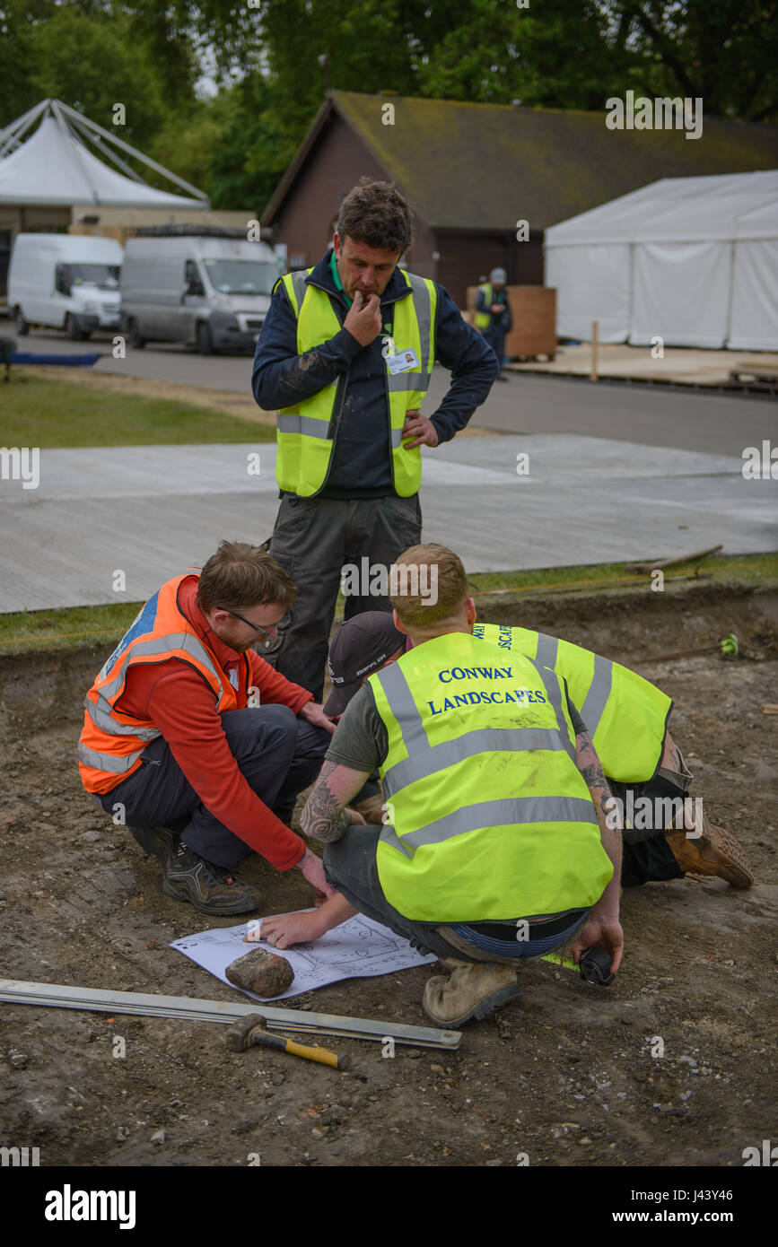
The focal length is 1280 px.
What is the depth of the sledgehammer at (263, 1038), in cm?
329.1
